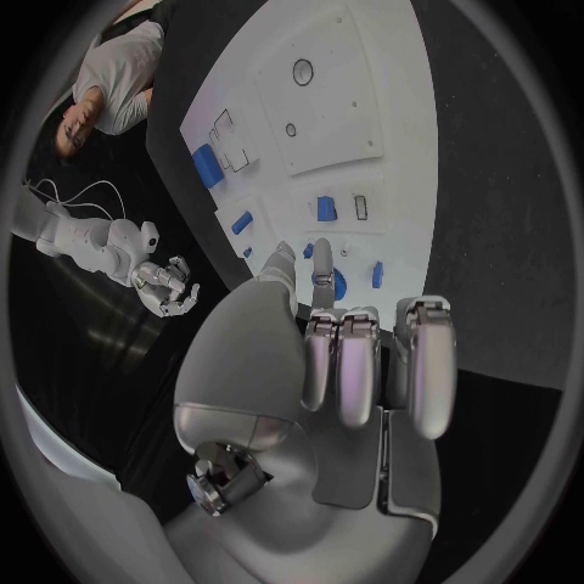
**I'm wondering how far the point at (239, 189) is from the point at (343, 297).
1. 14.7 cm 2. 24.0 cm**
2.

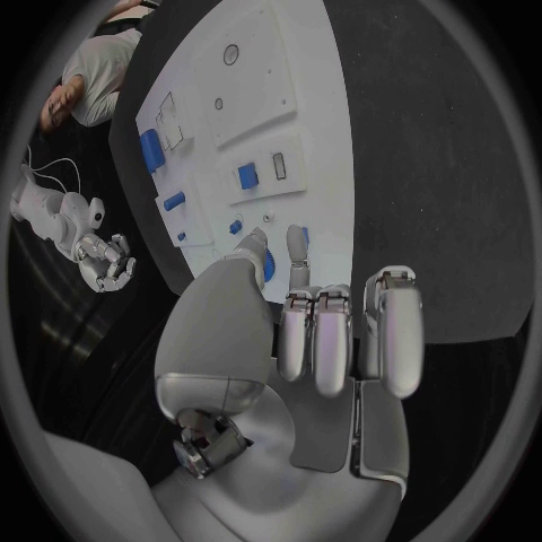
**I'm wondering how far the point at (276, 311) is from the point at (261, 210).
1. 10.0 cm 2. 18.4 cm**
2.

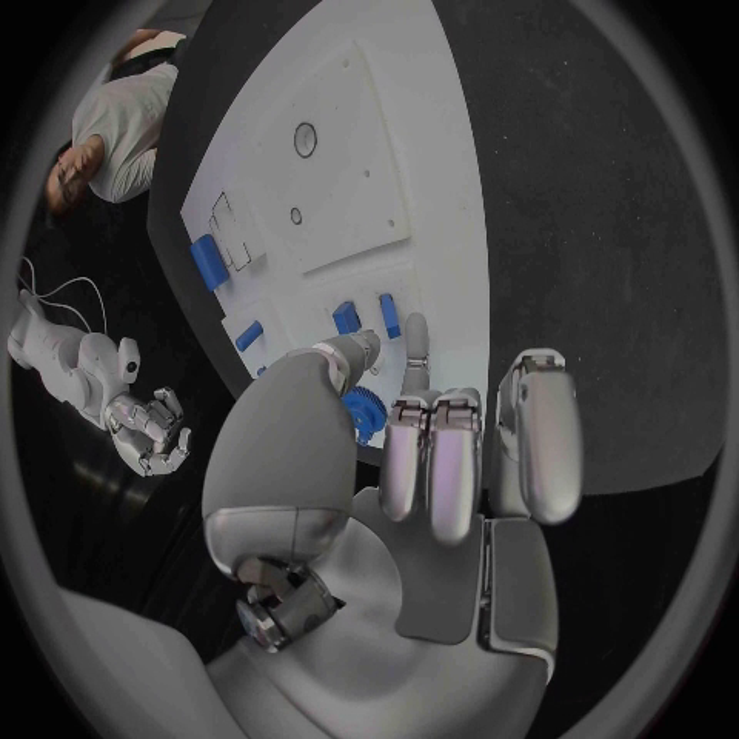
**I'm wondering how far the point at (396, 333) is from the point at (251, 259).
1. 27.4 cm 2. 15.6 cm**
2.

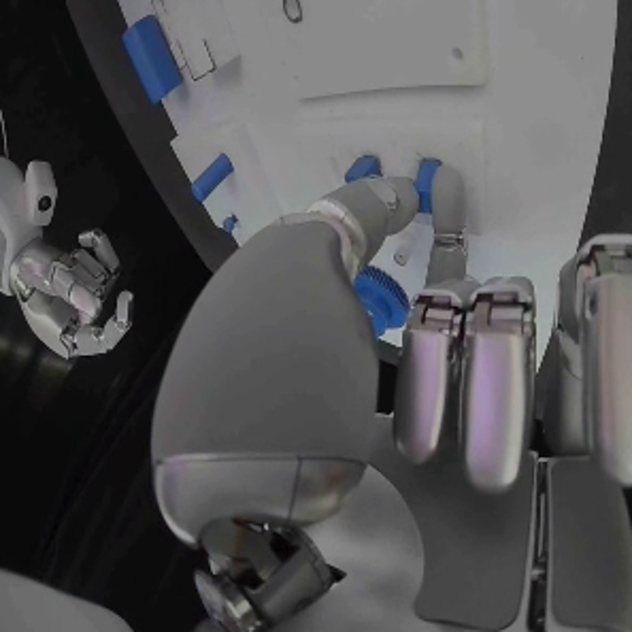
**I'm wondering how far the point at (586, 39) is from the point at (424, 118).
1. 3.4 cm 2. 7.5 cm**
2.

